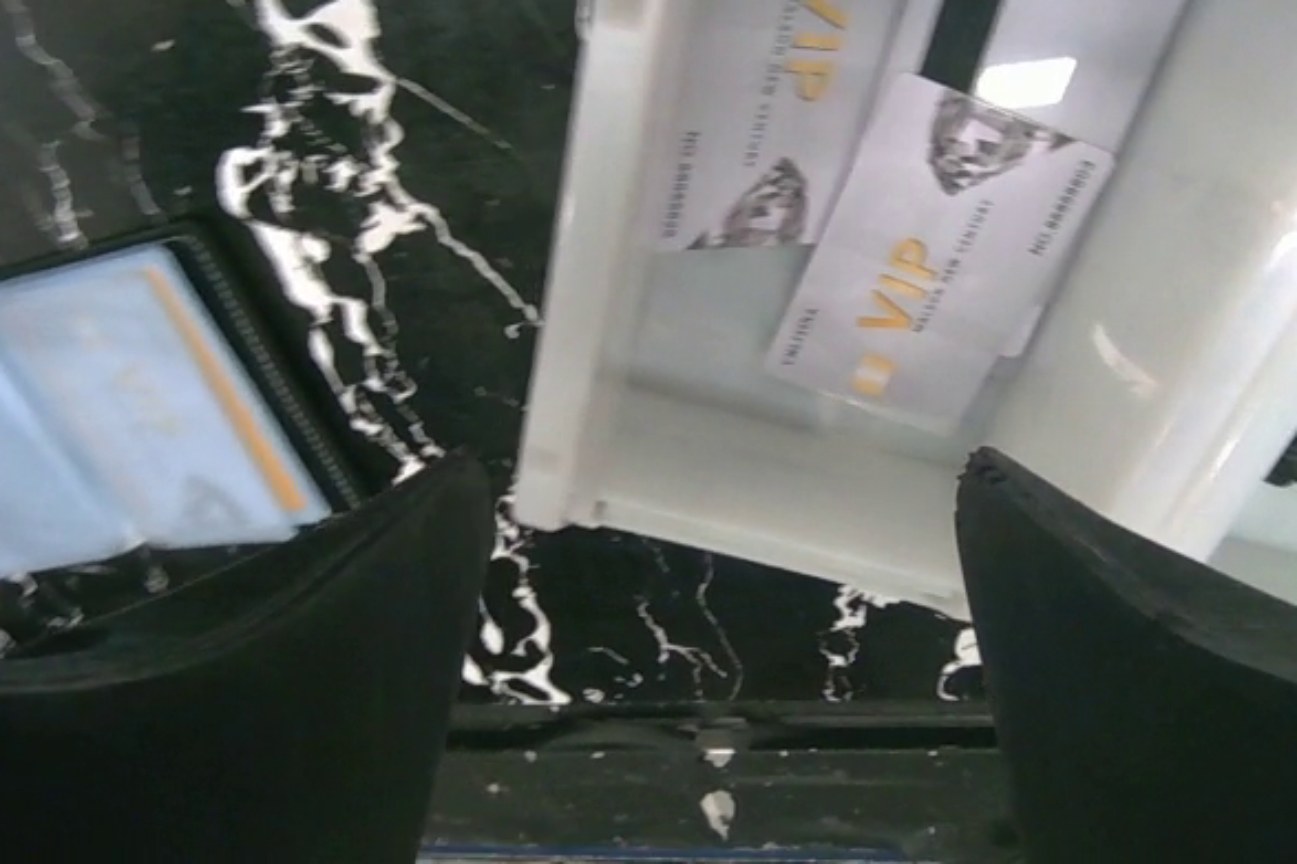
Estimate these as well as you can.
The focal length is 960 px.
**Question:** To grasp the pale silvery card @ (975, 184), what opening width is needed? [cm]
**Answer:** 5.6 cm, roughly.

**Question:** Guess how far the pale silvery card @ (975, 184) is from the lens. [cm]
**Answer:** I'd say 22.0 cm.

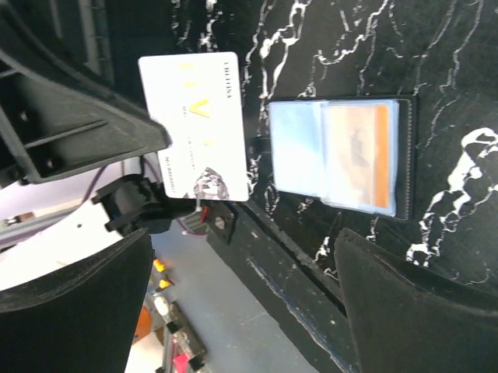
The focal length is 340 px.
**Question:** To grasp the card holder @ (341, 137), what opening width is needed? [cm]
**Answer:** 9.9 cm, roughly.

**Question:** Guess how far the card holder @ (341, 137) is from the lens. [cm]
**Answer:** I'd say 29.6 cm.

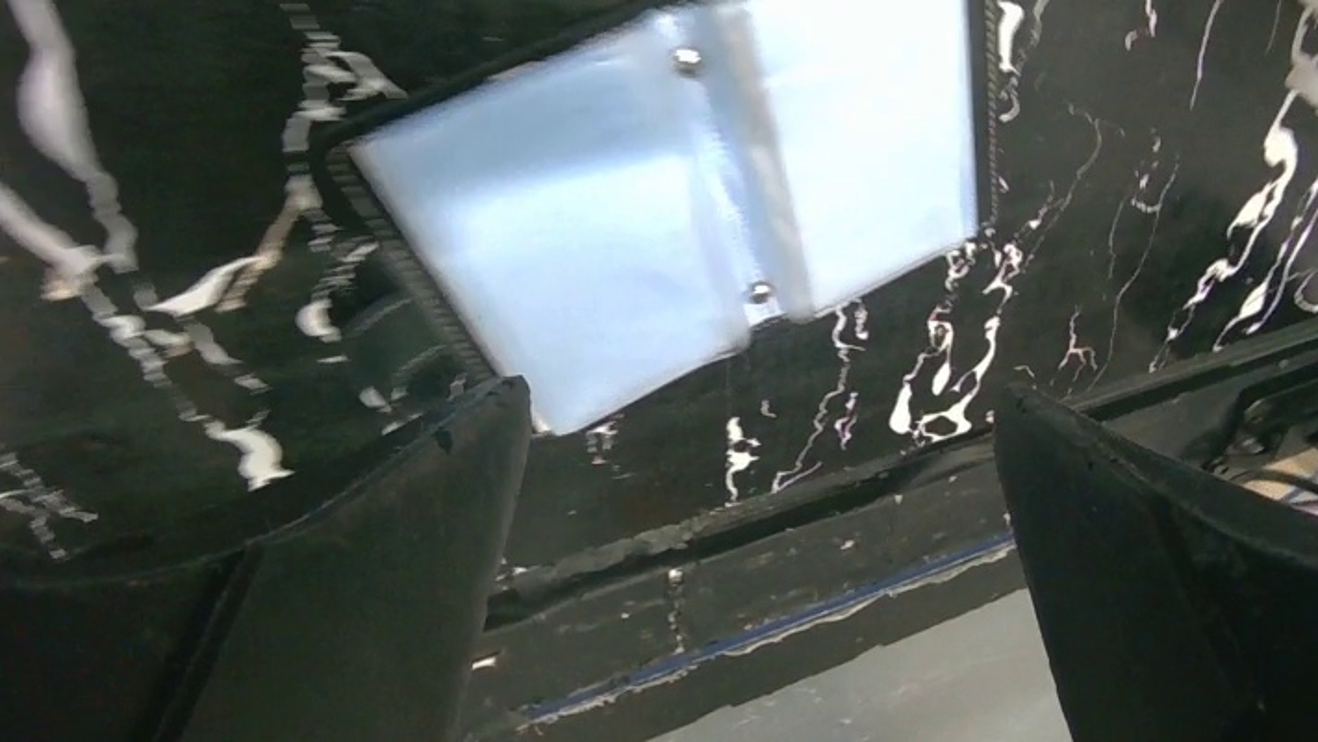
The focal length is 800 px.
**Question:** Guess how far the card holder is from the lens. [cm]
**Answer:** I'd say 19.2 cm.

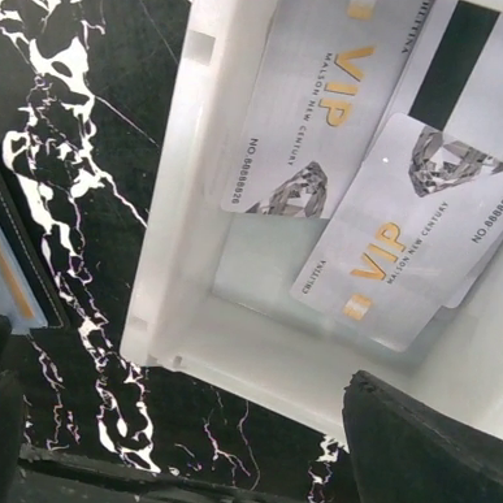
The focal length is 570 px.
**Question:** Guess how far the pale silvery card @ (412, 230) is from the lens. [cm]
**Answer:** I'd say 20.9 cm.

